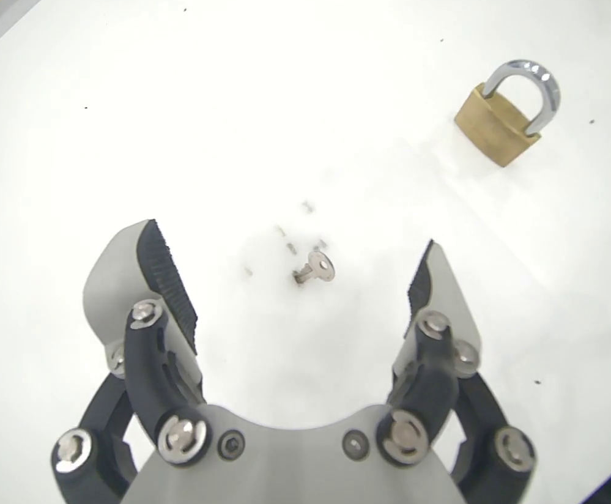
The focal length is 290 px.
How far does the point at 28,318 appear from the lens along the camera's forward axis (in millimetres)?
210

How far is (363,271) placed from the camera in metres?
0.182

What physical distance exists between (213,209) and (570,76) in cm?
26.0

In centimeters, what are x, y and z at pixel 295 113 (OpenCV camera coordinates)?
(-0.7, -9.8, 20.2)

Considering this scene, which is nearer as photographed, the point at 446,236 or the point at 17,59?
the point at 446,236

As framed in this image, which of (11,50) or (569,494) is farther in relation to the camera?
(11,50)

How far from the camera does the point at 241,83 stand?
0.211 meters

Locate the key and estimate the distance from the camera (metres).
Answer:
(315, 268), 0.180 metres

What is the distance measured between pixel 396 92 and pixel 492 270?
0.436 feet

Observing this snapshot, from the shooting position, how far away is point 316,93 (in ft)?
0.662

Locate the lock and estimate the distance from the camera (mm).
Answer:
(505, 115), 153 mm

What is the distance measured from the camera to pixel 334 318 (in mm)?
180

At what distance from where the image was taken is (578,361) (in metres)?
0.162

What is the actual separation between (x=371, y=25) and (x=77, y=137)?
0.808ft

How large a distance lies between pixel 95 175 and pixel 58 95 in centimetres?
9.4

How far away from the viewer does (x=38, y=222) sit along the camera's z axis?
22.0 cm

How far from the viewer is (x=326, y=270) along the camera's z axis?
7.05 inches

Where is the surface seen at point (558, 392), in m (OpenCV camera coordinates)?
(0.144, 0.080, 0.162)
